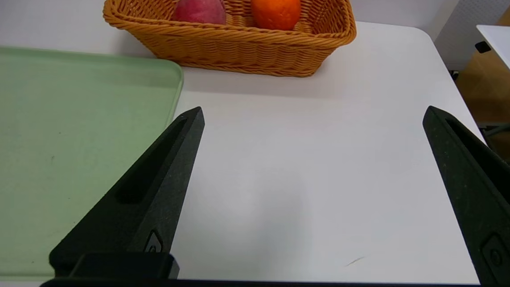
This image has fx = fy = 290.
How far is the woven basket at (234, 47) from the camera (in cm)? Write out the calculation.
Real size ≈ 28.3 cm
Edges: (107, 21), (354, 21)
Size in the image = 354 − 107 = 247 px
Depth = focal length × real size ÷ size in the image = 290 × 28.3 ÷ 247 = 33.2 cm
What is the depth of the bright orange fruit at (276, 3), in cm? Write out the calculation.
Real size ≈ 6.9 cm
Edges: (251, 2), (300, 5)
Size in the image = √((300 − 251)² + (5 − 2)²) = 49 px
Depth = focal length × real size ÷ size in the image = 290 × 6.9 ÷ 49 = 40.8 cm
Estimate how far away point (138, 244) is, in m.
0.07
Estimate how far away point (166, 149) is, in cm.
10.0
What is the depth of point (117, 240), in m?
0.07
